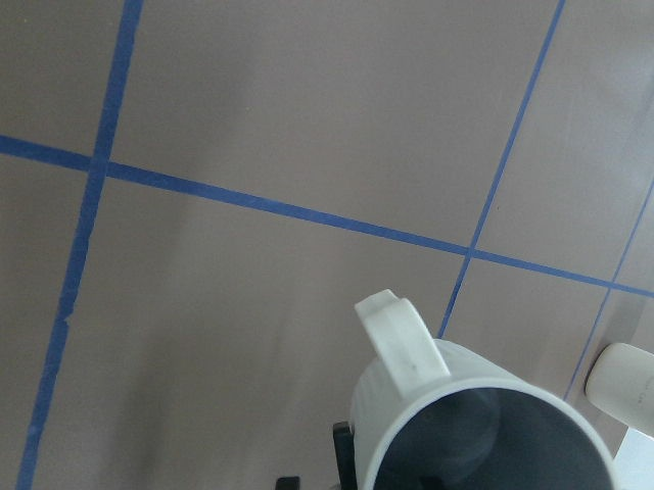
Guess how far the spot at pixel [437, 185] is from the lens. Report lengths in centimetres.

47.3

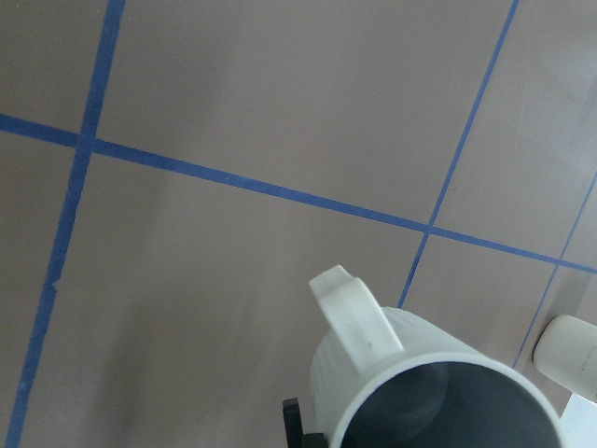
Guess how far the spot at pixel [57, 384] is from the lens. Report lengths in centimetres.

33.0

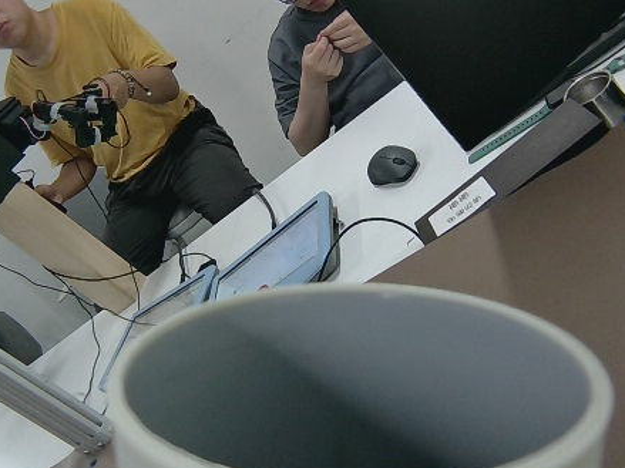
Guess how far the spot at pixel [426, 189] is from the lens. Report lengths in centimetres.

98.8

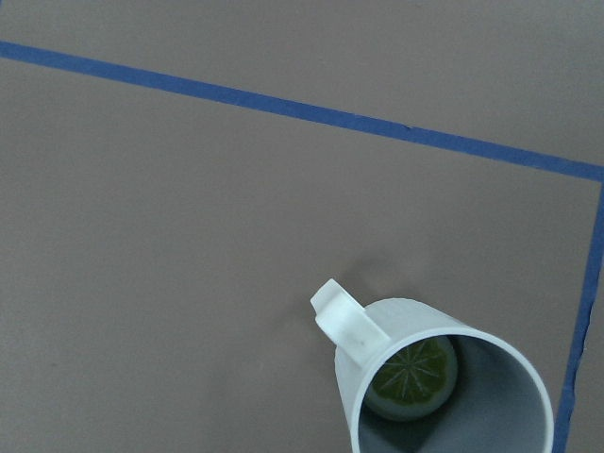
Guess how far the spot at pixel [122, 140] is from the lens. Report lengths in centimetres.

26.9

